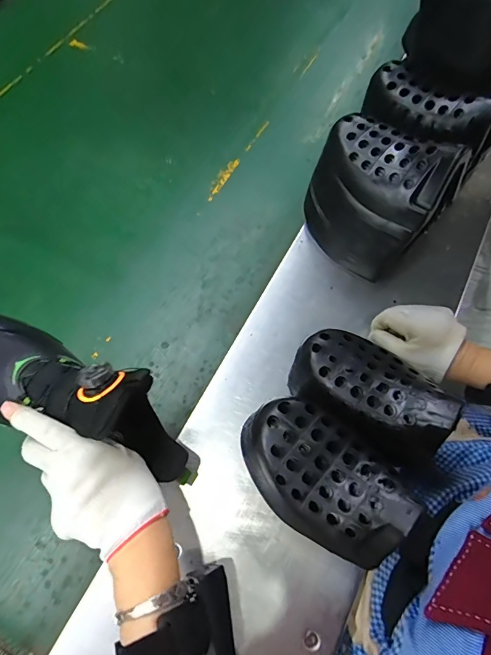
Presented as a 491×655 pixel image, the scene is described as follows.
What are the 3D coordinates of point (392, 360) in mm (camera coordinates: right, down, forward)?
(139, 31, 369)

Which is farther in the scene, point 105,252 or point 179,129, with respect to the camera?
point 179,129

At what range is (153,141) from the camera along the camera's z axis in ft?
2.179

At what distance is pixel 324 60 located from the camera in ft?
2.513

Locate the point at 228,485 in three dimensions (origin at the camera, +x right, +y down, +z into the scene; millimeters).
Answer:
(-19, 172, 426)

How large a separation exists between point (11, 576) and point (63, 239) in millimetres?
423

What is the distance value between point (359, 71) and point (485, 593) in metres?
0.834

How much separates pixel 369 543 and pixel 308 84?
769mm

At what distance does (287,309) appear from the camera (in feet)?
1.670

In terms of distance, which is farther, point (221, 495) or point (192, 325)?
point (192, 325)

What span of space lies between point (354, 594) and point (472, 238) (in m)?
0.479

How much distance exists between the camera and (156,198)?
0.610 metres

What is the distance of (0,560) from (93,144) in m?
0.610

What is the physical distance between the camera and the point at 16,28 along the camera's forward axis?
793 mm

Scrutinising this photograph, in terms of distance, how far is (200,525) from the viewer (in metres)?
0.410

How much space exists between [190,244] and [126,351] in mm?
190

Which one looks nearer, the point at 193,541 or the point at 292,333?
the point at 193,541

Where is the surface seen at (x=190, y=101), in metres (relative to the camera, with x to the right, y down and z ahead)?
(-0.097, -0.402, 0.694)

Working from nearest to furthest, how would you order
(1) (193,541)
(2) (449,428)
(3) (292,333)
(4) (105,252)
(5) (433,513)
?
(2) (449,428)
(5) (433,513)
(1) (193,541)
(3) (292,333)
(4) (105,252)

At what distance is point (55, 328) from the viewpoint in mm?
518

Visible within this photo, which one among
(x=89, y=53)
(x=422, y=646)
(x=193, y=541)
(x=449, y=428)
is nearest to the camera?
(x=422, y=646)

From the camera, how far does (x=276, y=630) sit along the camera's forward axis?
371 millimetres

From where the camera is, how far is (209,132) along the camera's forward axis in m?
0.648
